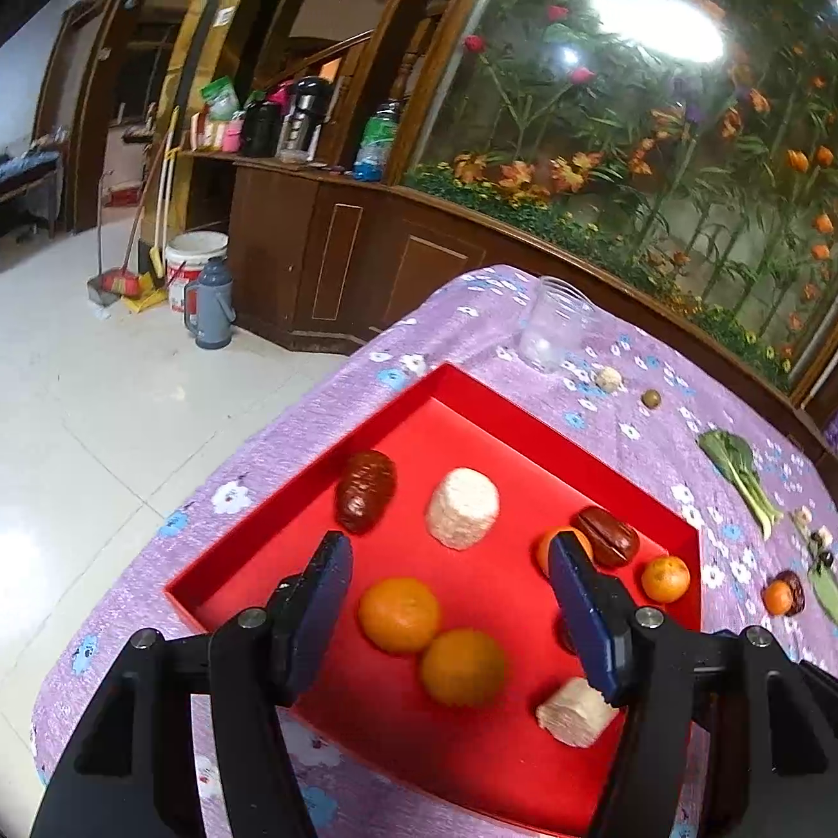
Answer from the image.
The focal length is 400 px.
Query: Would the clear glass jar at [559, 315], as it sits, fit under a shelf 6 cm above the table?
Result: No.
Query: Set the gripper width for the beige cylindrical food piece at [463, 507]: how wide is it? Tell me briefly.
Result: Best guess: 3.4 cm.
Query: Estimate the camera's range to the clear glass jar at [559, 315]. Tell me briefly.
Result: Maybe 37.7 cm.
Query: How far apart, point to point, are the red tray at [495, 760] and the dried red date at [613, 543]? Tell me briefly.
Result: About 14.8 cm apart.
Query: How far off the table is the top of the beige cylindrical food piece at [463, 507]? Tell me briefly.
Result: Its top is 3.7 cm up.
